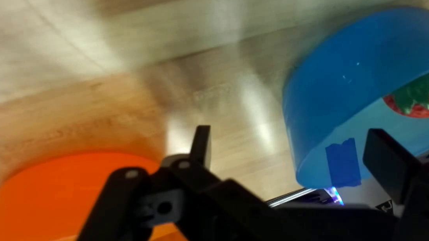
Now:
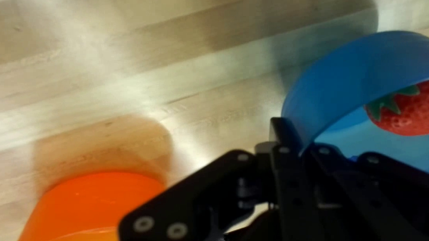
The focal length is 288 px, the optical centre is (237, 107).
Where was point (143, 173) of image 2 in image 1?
[139, 152]
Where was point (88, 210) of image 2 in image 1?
[69, 206]
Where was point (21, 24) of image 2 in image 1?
out of view
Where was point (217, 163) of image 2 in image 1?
on the gripper
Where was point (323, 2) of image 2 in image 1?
out of view
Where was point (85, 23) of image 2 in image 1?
out of view
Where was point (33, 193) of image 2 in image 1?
out of view
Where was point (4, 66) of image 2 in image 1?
out of view
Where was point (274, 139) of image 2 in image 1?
on the gripper
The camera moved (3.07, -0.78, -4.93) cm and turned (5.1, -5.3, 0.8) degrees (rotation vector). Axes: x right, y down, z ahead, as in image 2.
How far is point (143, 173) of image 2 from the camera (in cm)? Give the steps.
Match in image 1: (139, 152)
Lens distortion: small
With the camera's turn undone = (139, 152) rotated by (-5.1, 5.3, -0.8) degrees = (167, 178)
Parallax in x = 167 - 143 = 24 px
Pixels from centre = 167 - 237 = -70 px
Depth = (focal length * move right - pixels from centre * move ahead) / parallax = (288 * 3.07 - (-70) * (-4.93)) / 24 = (884.16 - 345.1) / 24 = 539.06 / 24 = 22.5 cm
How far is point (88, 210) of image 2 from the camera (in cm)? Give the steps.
Match in image 1: (69, 206)
Lens distortion: small
With the camera's turn undone = (69, 206) rotated by (-5.1, 5.3, -0.8) degrees = (99, 232)
Parallax in y = 232 - 210 = 22 px
Pixels from centre = 232 - 107 = 125 px
Depth = (focal length * move down - pixels from centre * move ahead) / parallax = (288 * (-0.78) - 125 * (-4.93)) / 22 = (-224.64 - (-616.25)) / 22 = 391.61 / 22 = 17.8 cm
